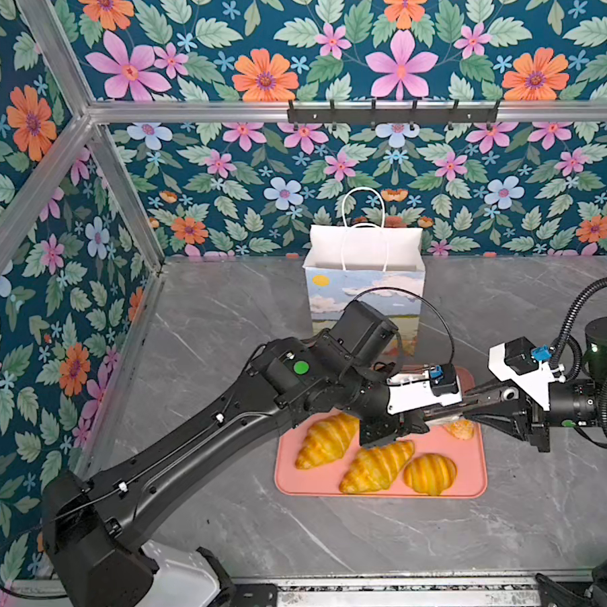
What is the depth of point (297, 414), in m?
0.514
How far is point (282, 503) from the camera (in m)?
0.869
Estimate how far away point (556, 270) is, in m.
1.209
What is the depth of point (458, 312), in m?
1.125
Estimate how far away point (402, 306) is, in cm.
91.8
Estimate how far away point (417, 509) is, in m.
0.858
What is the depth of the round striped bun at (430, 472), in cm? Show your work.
Endpoints: (407, 461), (454, 484)
Real span: about 8.9 cm
Span in pixels = sqrt((454 - 407)^2 + (484 - 461)^2) = 52 px
Focal length: about 490 px
Distance from the camera = focal length * real span / span in pixels = 490 * 8.9 / 52 = 83.9 cm
